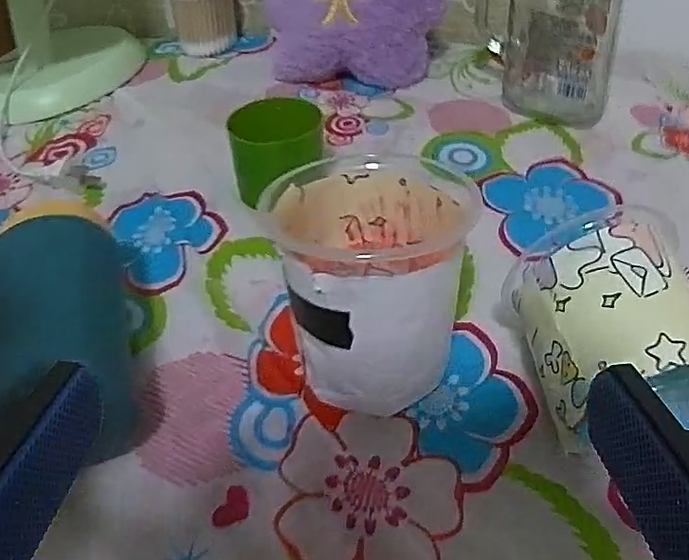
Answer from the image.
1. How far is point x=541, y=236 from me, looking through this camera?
28.9cm
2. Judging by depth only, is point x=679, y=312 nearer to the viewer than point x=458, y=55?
yes
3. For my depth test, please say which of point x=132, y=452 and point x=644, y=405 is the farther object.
point x=132, y=452
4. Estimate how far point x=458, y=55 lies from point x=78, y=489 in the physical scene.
41.9cm
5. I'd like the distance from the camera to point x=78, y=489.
19.7cm
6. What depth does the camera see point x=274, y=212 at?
19.9cm
